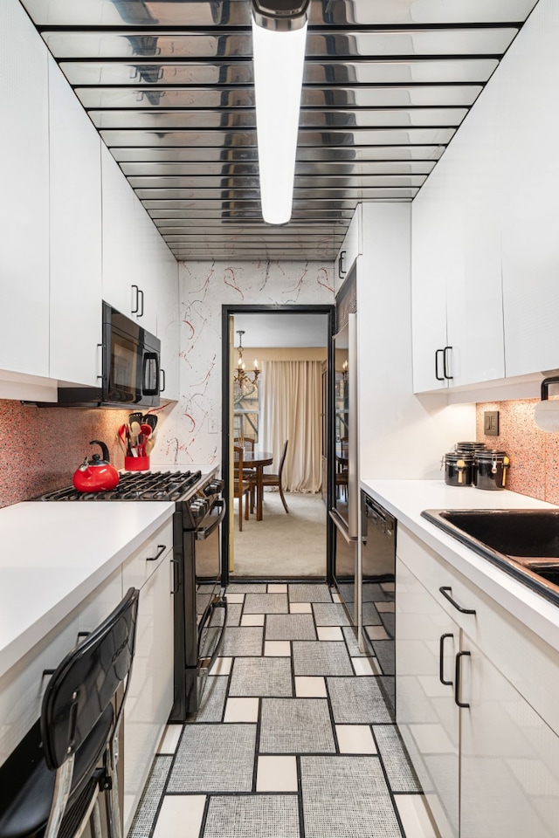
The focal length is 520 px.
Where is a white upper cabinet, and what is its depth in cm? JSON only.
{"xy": [72, 236], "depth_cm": 141.3}
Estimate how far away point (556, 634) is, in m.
0.822
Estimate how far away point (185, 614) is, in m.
1.691
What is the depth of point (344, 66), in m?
1.362
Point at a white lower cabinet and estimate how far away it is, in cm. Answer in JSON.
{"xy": [148, 663], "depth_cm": 138.4}
